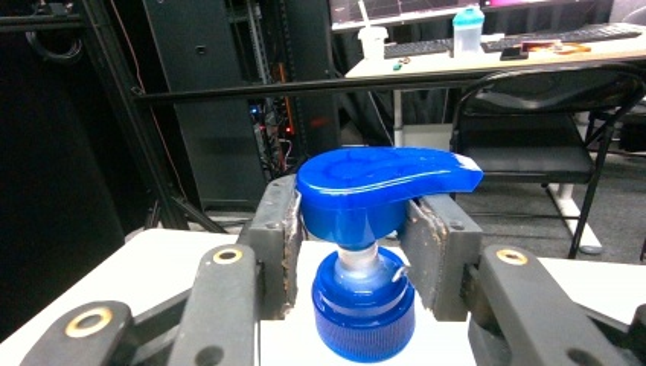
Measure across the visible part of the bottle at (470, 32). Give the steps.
Actual size ≈ 7.6 cm
Edge pixels: (454, 32), (480, 32)
Size in pixels = 480 - 454 = 26 px
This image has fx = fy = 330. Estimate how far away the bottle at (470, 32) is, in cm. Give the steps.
Distance from the camera = focal length · actual size / size in pixels = 330 · 7.6 / 26 = 96.5 cm
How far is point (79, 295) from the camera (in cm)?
48.5
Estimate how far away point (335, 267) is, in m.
0.10
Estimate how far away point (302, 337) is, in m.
0.36
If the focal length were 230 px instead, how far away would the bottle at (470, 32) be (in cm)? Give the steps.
Distance from the camera = focal length · actual size / size in pixels = 230 · 7.6 / 26 = 67.2 cm
